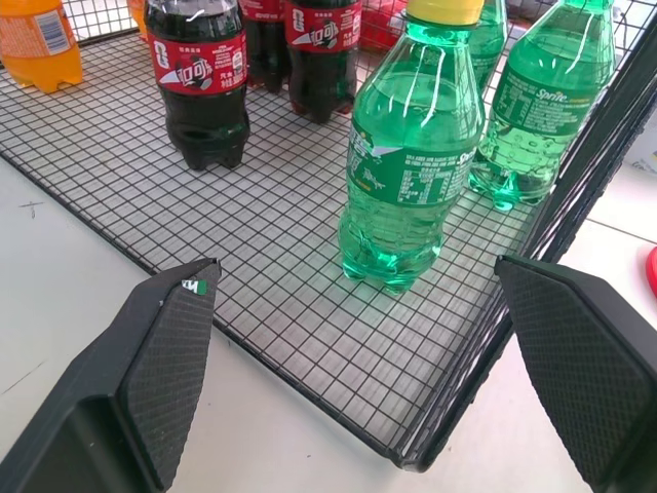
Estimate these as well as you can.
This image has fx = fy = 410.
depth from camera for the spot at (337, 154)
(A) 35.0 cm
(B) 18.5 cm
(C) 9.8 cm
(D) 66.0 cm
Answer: A
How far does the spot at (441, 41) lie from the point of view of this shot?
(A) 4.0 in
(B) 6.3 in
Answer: B
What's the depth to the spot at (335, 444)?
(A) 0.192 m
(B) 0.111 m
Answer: A
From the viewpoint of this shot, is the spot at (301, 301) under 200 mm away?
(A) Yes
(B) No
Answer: B
